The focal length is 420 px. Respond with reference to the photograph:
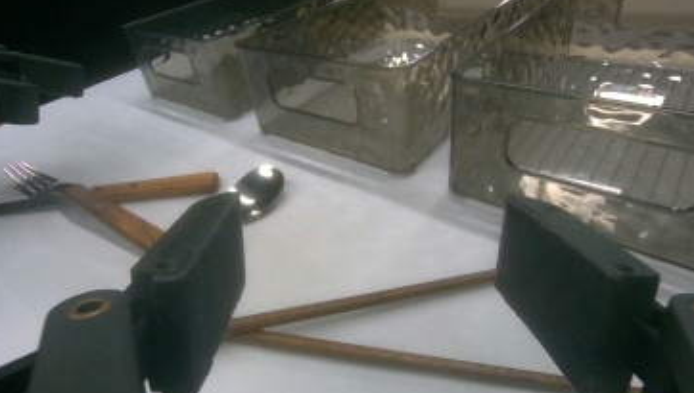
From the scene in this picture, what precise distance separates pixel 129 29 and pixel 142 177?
0.627 ft

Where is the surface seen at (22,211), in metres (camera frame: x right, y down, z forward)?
(-0.242, 0.011, 0.300)

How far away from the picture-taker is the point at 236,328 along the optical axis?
191 millimetres

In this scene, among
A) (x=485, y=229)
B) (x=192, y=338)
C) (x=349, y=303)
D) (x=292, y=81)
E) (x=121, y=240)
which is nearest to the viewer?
(x=192, y=338)

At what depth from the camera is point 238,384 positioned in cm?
17.6

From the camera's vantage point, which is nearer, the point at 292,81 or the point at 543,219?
the point at 543,219

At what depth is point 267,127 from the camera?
34.7 cm

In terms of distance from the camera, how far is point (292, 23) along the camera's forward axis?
0.358 metres

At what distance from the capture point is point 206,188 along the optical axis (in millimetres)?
289

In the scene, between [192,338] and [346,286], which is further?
[346,286]

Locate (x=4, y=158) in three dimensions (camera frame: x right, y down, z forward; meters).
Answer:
(-0.319, -0.036, 0.375)

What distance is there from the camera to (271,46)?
343mm

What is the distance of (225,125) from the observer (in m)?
0.380

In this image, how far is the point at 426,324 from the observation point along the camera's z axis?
0.191 meters

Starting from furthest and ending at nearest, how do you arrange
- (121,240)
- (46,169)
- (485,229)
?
(46,169), (121,240), (485,229)

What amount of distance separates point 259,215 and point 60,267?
12.4 cm

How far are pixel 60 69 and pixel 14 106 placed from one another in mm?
81

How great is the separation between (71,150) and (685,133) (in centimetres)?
43.8

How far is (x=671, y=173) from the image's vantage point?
0.792ft

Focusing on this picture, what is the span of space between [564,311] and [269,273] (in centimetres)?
16.9

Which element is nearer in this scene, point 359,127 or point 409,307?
point 409,307

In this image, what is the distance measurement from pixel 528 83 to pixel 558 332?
0.290m

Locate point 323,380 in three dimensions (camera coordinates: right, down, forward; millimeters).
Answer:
(-10, 77, 174)
